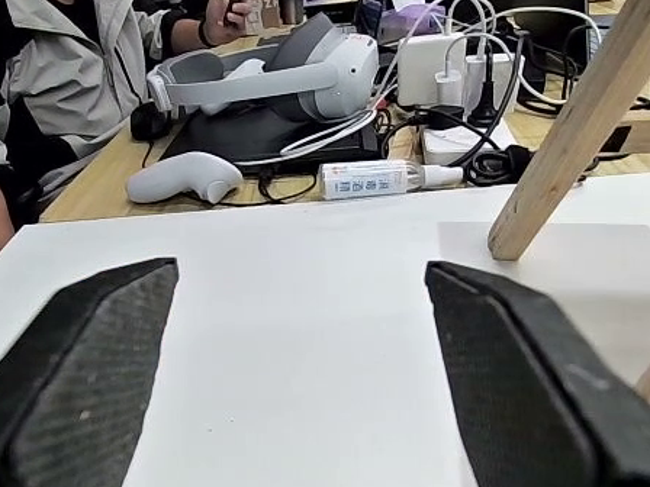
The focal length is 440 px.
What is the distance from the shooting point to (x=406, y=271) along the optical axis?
1.127 feet

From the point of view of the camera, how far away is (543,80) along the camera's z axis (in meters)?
0.647

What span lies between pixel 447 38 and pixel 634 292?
35.2 cm

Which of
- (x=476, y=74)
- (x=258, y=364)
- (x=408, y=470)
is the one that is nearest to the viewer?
(x=408, y=470)

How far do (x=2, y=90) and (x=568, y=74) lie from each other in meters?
0.918

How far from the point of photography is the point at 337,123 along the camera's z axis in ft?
1.746

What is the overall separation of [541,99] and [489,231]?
1.044 feet

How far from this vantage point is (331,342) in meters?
0.290

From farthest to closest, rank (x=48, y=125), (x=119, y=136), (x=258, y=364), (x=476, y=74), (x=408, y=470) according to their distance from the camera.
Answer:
1. (x=48, y=125)
2. (x=119, y=136)
3. (x=476, y=74)
4. (x=258, y=364)
5. (x=408, y=470)

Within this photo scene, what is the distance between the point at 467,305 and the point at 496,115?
0.430 m

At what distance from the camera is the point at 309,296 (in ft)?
1.078

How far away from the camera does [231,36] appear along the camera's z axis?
1.038 meters

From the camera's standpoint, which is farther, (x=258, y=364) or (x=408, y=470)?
(x=258, y=364)

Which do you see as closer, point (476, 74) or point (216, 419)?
point (216, 419)

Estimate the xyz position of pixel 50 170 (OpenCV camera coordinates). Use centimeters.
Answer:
(-53.8, -14.3, 84.1)

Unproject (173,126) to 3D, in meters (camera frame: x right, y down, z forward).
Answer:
(-0.233, -0.179, 0.670)

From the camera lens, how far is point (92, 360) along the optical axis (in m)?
0.062

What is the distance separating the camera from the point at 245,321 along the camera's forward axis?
31.3cm

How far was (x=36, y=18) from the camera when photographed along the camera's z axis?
2.497 feet

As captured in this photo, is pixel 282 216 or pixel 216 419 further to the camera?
pixel 282 216

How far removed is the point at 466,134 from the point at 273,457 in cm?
39.7

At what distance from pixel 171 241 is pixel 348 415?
0.811 ft

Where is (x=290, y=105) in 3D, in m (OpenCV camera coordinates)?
(-0.041, -0.163, 0.522)
